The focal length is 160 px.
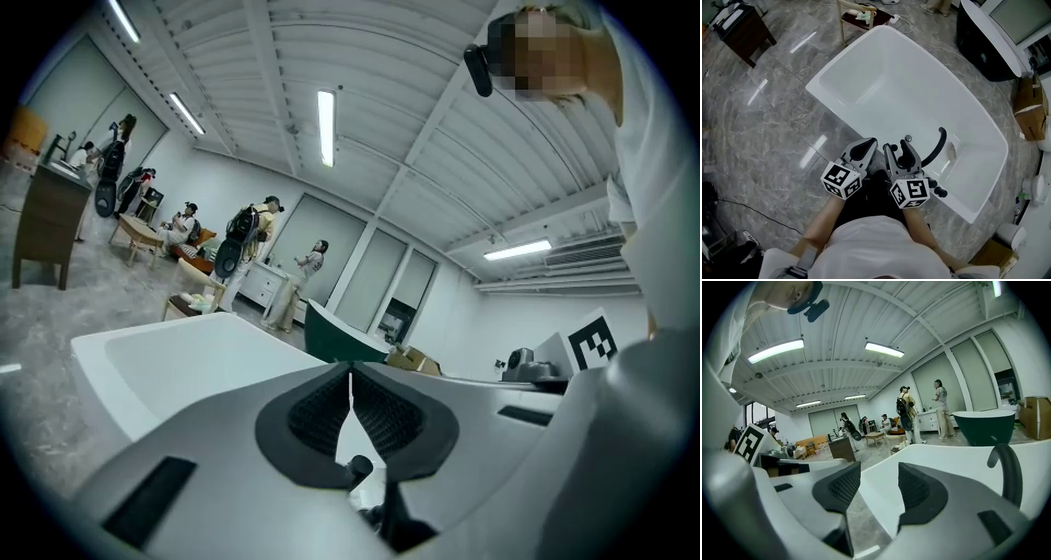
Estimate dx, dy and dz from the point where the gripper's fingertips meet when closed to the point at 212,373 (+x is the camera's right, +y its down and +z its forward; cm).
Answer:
(-65.3, 38.4, 47.3)

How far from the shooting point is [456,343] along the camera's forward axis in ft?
11.21

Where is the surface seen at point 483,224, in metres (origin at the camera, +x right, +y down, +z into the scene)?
(2.193, -0.939, 2.178)

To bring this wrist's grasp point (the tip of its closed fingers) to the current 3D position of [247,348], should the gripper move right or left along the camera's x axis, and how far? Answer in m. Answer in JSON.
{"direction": "left", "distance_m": 0.537}

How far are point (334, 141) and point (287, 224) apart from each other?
2061mm

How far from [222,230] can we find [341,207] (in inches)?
107.49

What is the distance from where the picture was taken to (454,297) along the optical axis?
3.50 m

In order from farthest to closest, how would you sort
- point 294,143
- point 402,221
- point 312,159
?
point 402,221 > point 312,159 > point 294,143

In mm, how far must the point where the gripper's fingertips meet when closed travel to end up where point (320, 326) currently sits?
1812

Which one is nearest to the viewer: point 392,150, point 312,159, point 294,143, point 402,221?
point 392,150

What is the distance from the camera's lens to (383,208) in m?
3.01

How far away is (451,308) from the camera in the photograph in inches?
136.78

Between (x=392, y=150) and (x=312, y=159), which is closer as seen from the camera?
(x=392, y=150)

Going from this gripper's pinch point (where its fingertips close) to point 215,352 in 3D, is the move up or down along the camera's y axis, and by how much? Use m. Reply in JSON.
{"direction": "down", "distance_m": 0.286}

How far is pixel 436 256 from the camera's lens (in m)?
3.56

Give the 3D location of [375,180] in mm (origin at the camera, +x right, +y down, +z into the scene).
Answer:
(460, -1788, 2628)

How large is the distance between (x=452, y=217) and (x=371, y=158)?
1.68 metres

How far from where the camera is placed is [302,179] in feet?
10.34

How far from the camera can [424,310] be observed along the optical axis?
3408 millimetres

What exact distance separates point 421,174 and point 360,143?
877 millimetres

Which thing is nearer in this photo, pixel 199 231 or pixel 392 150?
pixel 392 150

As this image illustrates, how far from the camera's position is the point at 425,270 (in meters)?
3.64

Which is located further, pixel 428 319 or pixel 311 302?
pixel 428 319

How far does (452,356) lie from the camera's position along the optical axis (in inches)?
132.94

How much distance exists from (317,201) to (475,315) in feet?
15.61

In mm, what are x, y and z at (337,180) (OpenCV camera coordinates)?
(-252, -2093, 3091)

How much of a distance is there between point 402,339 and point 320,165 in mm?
4102
